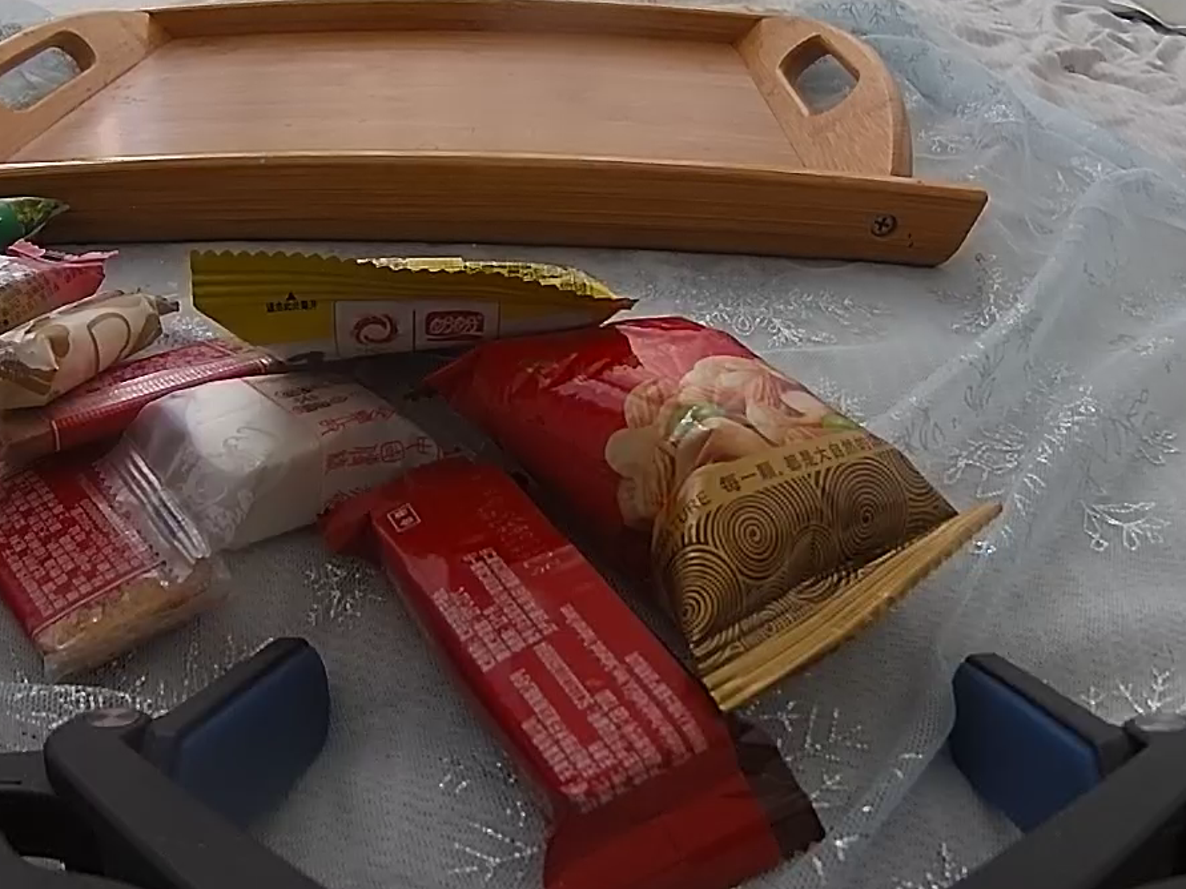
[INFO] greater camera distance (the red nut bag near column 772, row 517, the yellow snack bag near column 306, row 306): the yellow snack bag
